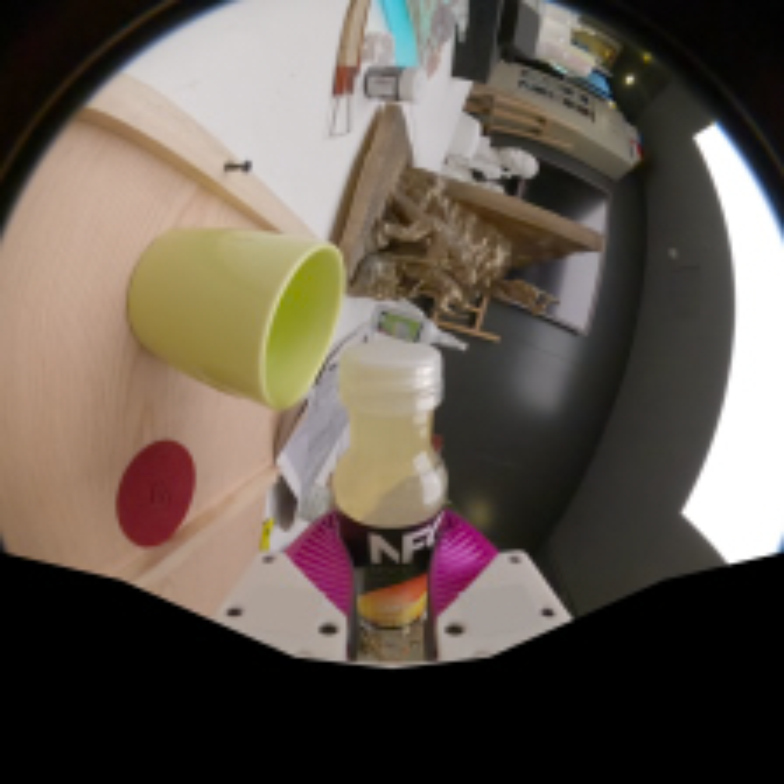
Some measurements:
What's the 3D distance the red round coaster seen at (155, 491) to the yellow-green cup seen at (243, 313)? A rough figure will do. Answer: My estimate is 17cm.
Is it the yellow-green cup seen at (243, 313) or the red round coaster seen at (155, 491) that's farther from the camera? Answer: the red round coaster
